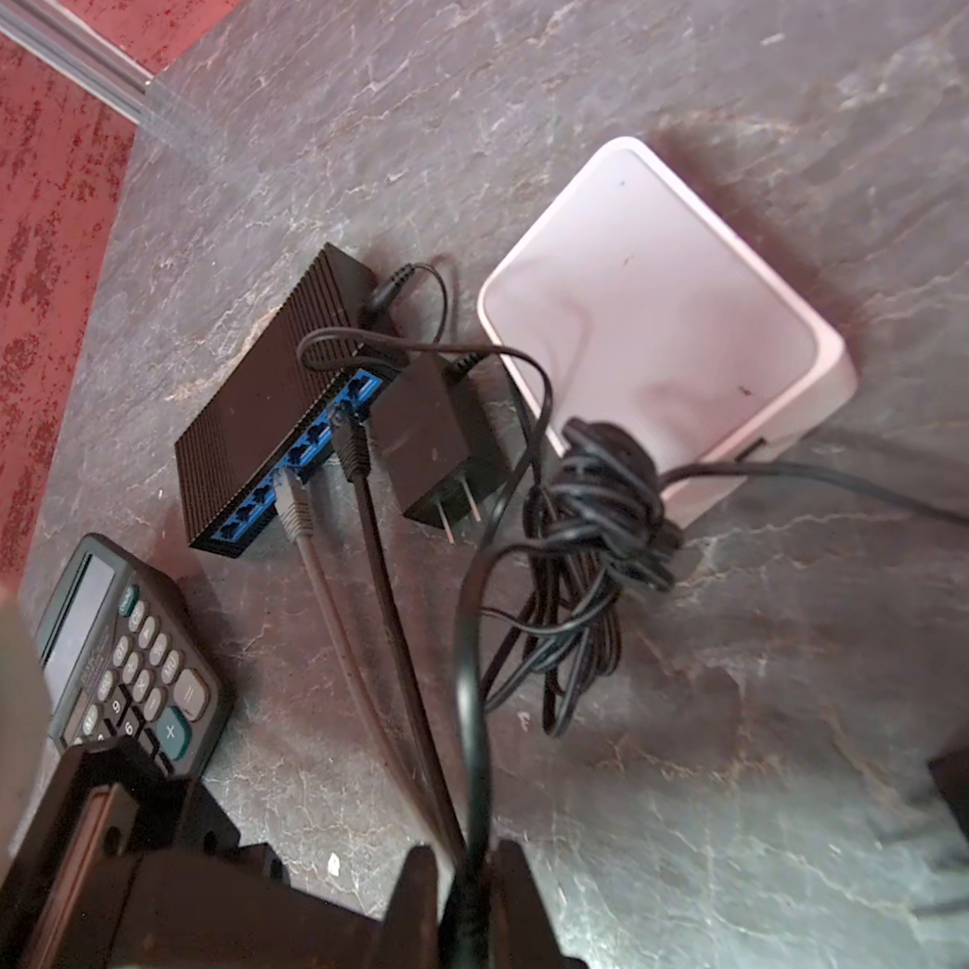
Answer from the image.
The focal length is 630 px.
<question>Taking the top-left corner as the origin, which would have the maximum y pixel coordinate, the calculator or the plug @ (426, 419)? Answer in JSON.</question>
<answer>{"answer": "the calculator"}</answer>
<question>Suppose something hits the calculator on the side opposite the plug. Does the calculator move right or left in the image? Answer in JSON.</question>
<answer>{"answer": "right"}</answer>
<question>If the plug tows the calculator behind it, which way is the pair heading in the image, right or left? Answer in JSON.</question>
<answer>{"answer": "right"}</answer>
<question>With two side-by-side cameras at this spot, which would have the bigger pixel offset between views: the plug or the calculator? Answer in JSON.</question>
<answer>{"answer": "the plug"}</answer>
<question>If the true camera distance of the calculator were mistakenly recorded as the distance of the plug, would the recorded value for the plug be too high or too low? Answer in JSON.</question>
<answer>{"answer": "too high"}</answer>
